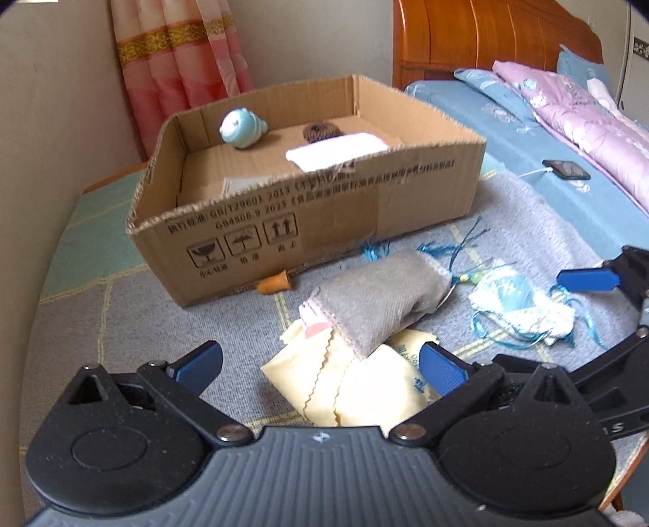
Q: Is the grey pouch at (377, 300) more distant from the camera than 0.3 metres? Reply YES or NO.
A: NO
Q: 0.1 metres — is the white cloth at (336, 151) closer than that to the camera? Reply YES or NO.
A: NO
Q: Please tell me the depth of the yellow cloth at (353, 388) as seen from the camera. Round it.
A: 0.14 metres
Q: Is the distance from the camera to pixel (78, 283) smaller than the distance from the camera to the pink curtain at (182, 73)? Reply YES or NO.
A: YES
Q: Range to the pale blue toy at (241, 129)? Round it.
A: 0.30 metres
